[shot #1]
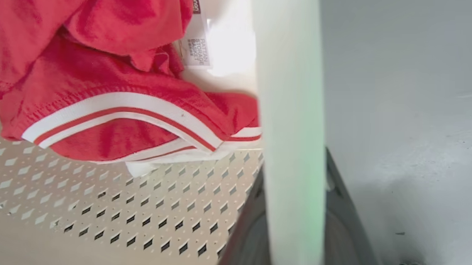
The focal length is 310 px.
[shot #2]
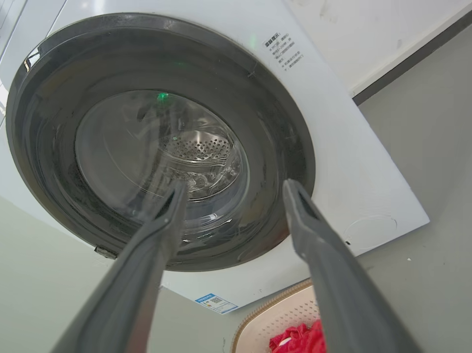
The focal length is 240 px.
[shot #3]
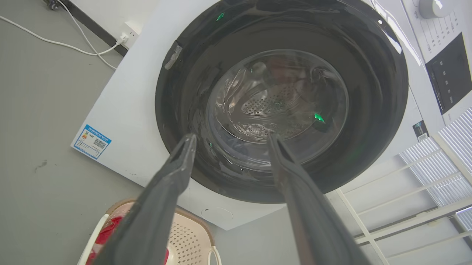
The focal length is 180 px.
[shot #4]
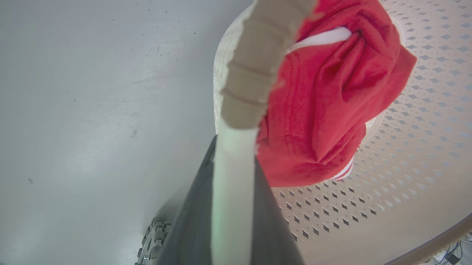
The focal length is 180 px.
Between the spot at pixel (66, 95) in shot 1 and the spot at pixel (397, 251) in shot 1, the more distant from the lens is the spot at pixel (397, 251) in shot 1.
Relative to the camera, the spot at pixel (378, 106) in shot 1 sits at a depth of 0.34 m.
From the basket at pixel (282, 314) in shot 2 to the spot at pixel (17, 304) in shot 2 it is 1.25 m.
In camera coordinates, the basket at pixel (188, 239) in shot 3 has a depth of 0.53 m.
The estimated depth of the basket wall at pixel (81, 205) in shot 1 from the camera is 0.26 m.
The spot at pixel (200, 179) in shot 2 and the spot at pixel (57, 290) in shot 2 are 1.13 m apart.
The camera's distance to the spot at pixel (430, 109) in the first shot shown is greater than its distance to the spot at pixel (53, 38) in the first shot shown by 0.09 m.
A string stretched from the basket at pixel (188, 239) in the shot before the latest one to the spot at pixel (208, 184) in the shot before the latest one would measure 0.20 m.
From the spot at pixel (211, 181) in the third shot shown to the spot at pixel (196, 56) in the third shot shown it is 0.31 m.
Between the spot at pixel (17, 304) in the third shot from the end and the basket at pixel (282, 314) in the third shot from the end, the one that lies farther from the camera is the spot at pixel (17, 304) in the third shot from the end.
